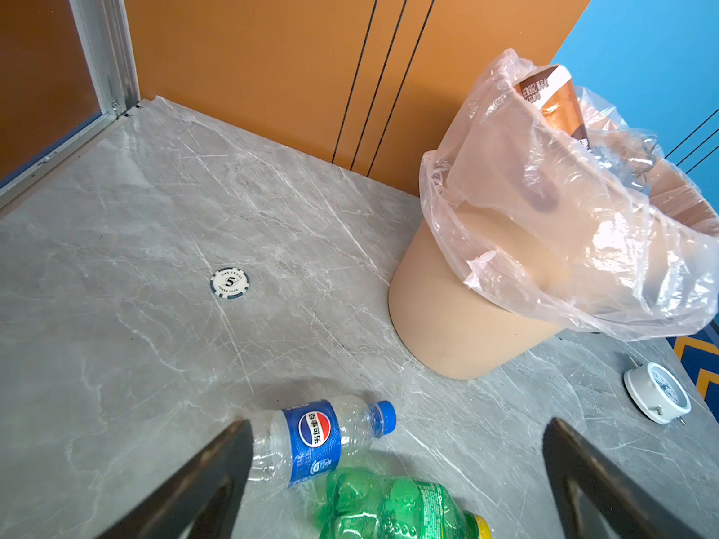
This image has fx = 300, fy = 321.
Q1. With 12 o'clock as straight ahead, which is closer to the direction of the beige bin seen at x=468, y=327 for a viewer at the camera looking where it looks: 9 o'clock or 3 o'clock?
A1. 3 o'clock

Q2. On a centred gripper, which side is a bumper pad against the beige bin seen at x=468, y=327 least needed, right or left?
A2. left

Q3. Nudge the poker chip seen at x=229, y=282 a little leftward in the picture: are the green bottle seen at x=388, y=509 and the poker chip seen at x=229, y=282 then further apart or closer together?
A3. further apart

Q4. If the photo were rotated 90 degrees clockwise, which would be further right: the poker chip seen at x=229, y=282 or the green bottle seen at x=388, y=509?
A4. the poker chip

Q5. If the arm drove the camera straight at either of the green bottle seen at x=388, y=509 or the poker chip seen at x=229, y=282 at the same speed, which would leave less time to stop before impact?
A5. the green bottle

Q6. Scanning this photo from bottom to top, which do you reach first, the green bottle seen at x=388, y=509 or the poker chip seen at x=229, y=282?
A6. the green bottle

